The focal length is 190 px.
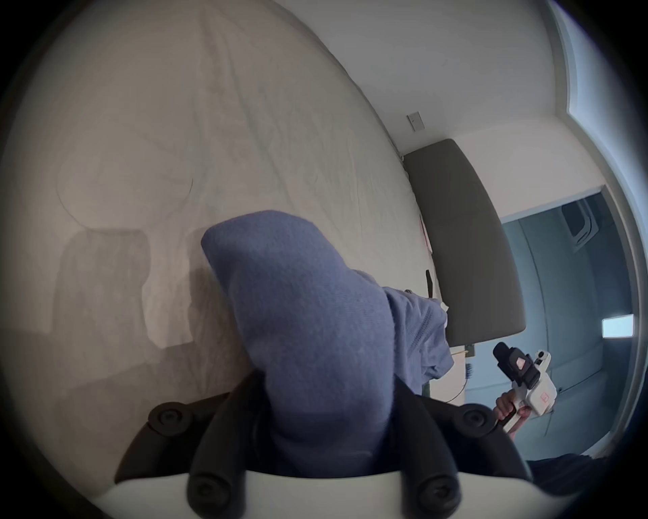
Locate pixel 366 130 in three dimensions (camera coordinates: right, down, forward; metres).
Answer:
(0.109, -0.340, 0.421)

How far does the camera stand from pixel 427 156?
1.24m

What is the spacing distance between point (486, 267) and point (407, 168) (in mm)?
956

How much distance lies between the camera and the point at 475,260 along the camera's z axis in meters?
0.88

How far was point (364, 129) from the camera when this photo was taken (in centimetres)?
41.1

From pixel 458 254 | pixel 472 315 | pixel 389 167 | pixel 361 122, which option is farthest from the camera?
pixel 458 254

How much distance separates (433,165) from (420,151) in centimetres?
20.7

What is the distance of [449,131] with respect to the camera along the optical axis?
1110 millimetres

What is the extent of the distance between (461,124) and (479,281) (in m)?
1.25

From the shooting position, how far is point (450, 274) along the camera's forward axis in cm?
96.0

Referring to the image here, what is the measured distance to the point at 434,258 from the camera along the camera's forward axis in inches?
40.94

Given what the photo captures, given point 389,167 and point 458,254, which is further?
point 458,254

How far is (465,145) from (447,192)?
559 millimetres

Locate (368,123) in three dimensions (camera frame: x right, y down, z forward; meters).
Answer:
(0.141, -0.439, 0.505)

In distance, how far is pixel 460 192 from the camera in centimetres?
101.5

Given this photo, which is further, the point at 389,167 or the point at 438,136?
the point at 438,136

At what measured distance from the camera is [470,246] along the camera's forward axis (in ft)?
2.99

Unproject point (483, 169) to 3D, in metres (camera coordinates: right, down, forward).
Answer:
(1.151, -0.661, 0.969)

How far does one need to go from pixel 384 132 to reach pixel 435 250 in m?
0.75

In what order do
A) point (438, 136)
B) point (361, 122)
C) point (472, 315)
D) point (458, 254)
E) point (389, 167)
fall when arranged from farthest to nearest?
point (438, 136)
point (458, 254)
point (472, 315)
point (389, 167)
point (361, 122)

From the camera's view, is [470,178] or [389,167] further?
[470,178]

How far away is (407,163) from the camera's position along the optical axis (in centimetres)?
134.1

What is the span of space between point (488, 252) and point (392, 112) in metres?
1.13
